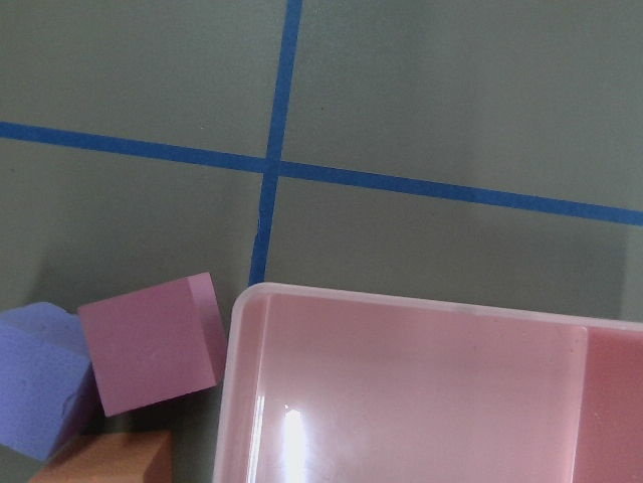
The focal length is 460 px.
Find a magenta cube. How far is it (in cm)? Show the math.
Position in the image: (157, 344)
Edges: (92, 361), (221, 326)
Apparent size = √((221 - 92)² + (361 - 326)²) = 134 px
True size ≈ 7.3 cm
Distance = focal length × true size / apparent size = 460 × 7.3 / 134 = 25.1 cm
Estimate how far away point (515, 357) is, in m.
0.315
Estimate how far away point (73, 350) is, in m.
0.247
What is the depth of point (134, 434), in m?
0.299
